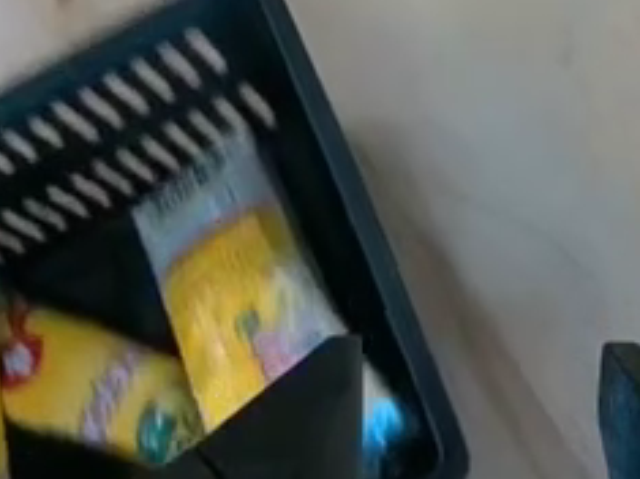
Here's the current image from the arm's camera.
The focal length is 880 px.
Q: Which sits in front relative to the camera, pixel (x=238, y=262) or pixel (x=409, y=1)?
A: Closer: pixel (x=238, y=262)
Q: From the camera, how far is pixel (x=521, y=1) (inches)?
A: 8 in, roughly.
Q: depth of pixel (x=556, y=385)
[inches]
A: Depth: 8 in.
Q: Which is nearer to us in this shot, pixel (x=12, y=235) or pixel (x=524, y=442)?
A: Looks like pixel (x=524, y=442).
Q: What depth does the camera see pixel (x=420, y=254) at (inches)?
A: It's 8 in away.
